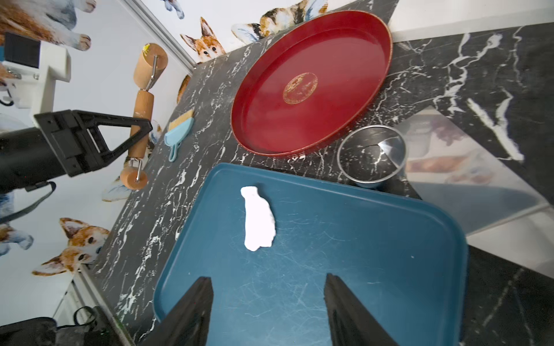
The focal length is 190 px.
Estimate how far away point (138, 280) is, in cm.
40.6
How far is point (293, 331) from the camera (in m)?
0.213
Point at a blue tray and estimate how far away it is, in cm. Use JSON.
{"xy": [381, 239], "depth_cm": 20.6}
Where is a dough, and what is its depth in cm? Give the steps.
Pixel: (260, 220)
Opposite edges: (256, 187), (260, 246)
Size in pixels = sqrt((260 - 256)**2 + (246 - 187)**2) = 59 px
Physical size ~ 8.5 cm
Depth = focal length * physical size / size in pixels = 190 * 8.5 / 59 = 27.4 cm
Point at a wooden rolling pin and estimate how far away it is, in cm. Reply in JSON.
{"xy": [153, 59], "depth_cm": 26.7}
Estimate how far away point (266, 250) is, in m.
0.272
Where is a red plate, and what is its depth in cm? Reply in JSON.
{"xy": [316, 78], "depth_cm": 36.3}
